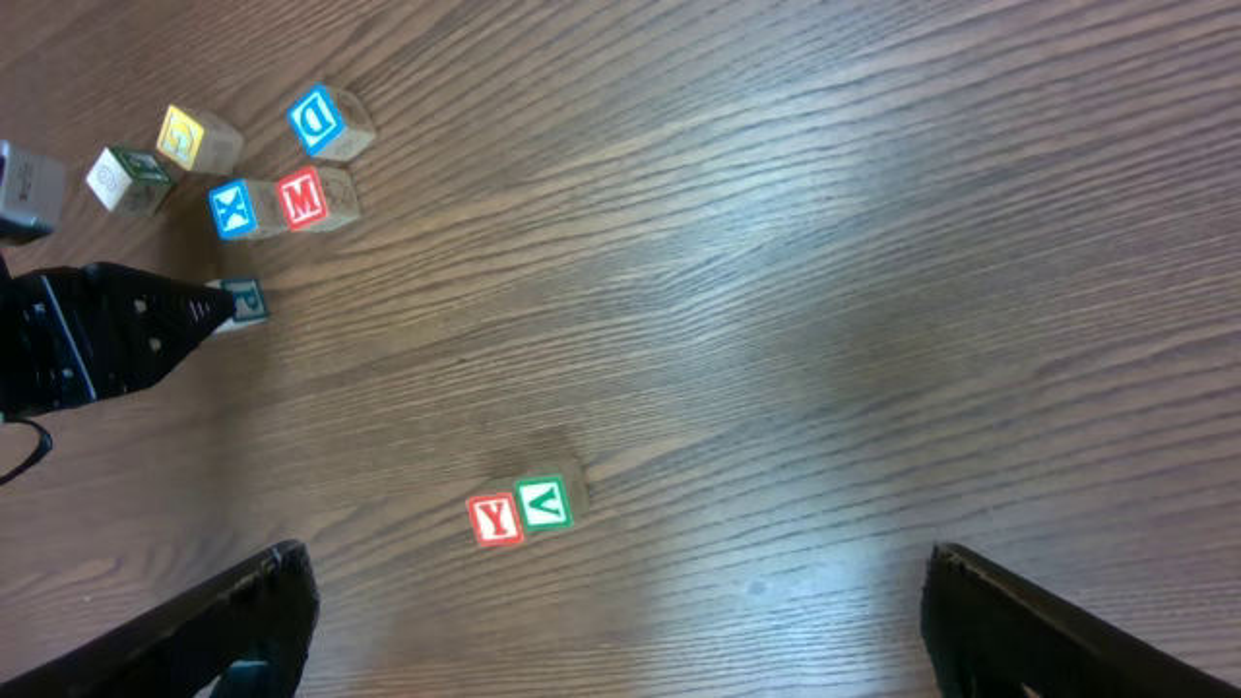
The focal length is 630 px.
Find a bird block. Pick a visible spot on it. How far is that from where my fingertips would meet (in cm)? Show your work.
Where the fingertips would meet: pixel (613, 577), depth ≈ 9.5 cm
Bird block: pixel (330, 119), depth ≈ 34.7 cm
Ahead = object depth - fingertip depth = 34.7 - 9.5 = 25.2 cm
Right of the fingertips ≈ -15.7 cm
Down from the fingertips ≈ -16.1 cm
Straight-line distance = √(ahead² + right² + down²) = √(25.2² + (-15.7)² + (-16.1)²) = 33.8 cm
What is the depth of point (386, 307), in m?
0.393
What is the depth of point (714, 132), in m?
0.319
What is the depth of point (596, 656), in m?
0.392
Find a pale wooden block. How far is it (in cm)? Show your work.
Position in the image: (200, 142)
Opposite edges: (192, 169), (210, 114)
Apparent span = √((210 - 192)² + (169 - 114)²) = 58 px
Real span ≈ 3.6 cm
Depth = focal length × real span / apparent span = 630 × 3.6 / 58 = 39.1 cm
